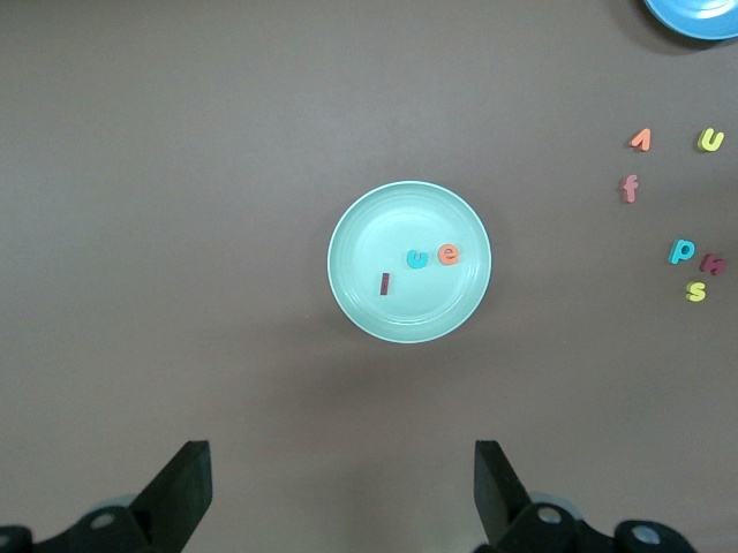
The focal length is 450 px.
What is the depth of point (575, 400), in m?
0.60
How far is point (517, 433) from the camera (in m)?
0.60
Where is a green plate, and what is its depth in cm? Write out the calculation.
Location: (400, 221)
Opposite edges: (336, 298), (482, 225)
Span in pixels = sqrt((482 - 336)^2 + (298 - 225)^2) = 163 px
Real span: about 19.6 cm
Distance from the camera = focal length * real span / span in pixels = 450 * 19.6 / 163 = 54.1 cm
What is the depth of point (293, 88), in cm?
52.7
